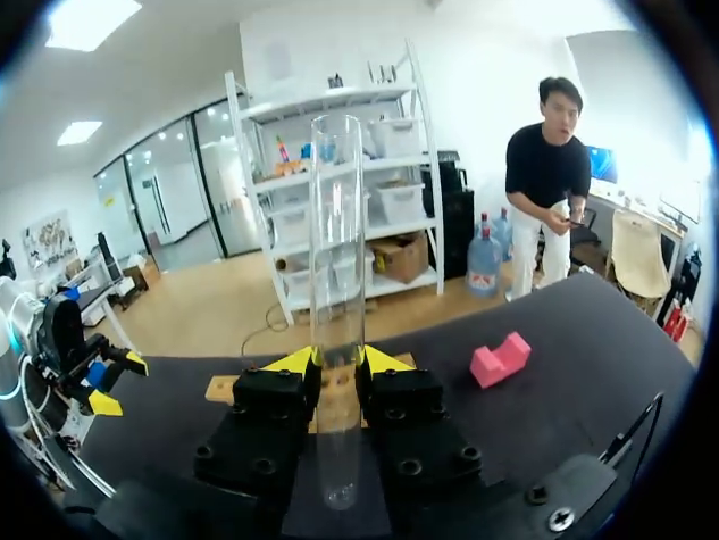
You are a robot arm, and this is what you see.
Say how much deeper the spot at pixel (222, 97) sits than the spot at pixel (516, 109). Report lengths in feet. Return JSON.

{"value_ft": 2.2}

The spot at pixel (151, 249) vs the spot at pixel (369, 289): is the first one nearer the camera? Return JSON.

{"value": false}

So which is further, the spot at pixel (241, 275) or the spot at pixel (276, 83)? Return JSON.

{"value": "spot at pixel (241, 275)"}

